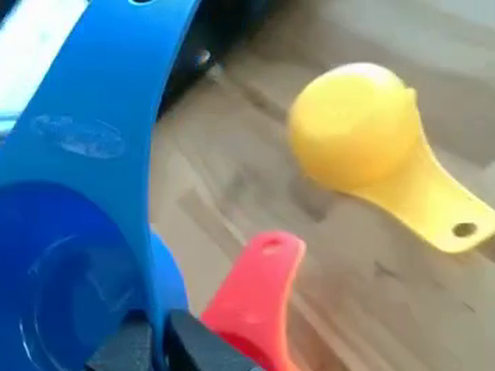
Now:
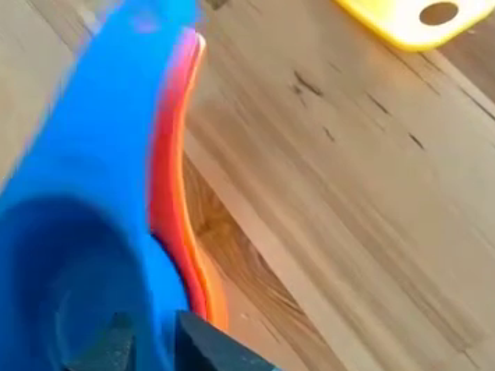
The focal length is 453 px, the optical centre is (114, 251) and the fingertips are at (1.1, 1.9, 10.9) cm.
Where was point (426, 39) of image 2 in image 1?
[457, 247]
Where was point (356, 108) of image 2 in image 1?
[422, 286]
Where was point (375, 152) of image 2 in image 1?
[439, 314]
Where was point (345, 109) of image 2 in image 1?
[414, 287]
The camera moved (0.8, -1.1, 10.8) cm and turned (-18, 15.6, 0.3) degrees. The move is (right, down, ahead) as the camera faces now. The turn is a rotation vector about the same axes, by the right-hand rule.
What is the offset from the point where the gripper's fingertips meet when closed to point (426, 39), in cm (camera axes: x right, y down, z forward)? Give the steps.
In image 1: (457, 247)
Lens distortion: small
Corrected for the turn = (457, 247) rotated by (18, -15.6, -0.3) degrees = (303, 109)
Shift in x = 303 - 426 = -123 px
Pixels from centre = 303 - 114 = 189 px
Depth = (focal length * move right - pixels from centre * move ahead) / shift = (453 * 0.8 - 189 * 10.8) / (-123) = (362.4 - 2041.2) / (-123) = -1678.8 / (-123) = 13.6 cm
Right of the camera ≈ 9.5 cm
Down from the camera ≈ -6.5 cm
From the fingertips = (right, down, depth) - fingertips = (9.5, -6.5, 13.6) - (1.1, 1.9, 10.9) = (8.4, -8.4, 2.7) cm
Would closing now pinch that exact spot? no
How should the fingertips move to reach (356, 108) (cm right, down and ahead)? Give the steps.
In image 1: (422, 286)
Lens distortion: small
Corrected for the turn = (422, 286) rotated by (18, -15.6, -0.3) degrees = (271, 144)
Shift in x = 271 - 356 = -85 px
Pixels from centre = 271 - 114 = 157 px
Depth = (focal length * move right - pixels from centre * move ahead) / shift = (453 * 0.8 - 157 * 10.8) / (-85) = (362.4 - 1695.6) / (-85) = -1333.2 / (-85) = 15.7 cm
Right of the camera = (x - centre x) * depth / focal length = (356 - 114) * 15.7 / 453 = 8.4 cm
Down from the camera = (y - centre y) * depth / focal length = (108 - 251) * 15.7 / 453 = -5.0 cm
From the fingertips = (right, down, depth) - fingertips = (8.4, -5.0, 15.7) - (1.1, 1.9, 10.9) = (7.3, -6.9, 4.8) cm
Would closing now pinch that exact spot? no
